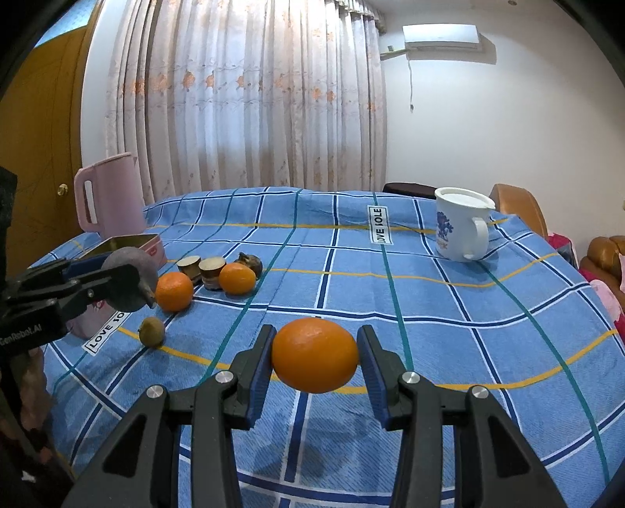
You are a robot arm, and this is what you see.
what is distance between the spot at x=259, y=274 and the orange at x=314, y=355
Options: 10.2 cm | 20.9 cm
20.9 cm
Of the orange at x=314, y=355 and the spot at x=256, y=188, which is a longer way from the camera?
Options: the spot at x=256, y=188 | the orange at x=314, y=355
the spot at x=256, y=188
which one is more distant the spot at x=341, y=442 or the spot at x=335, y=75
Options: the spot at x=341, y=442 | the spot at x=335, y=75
the spot at x=335, y=75
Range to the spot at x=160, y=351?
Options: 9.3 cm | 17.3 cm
17.3 cm
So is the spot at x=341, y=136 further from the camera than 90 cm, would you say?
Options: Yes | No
Yes
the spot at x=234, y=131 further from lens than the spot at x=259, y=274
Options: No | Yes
Yes
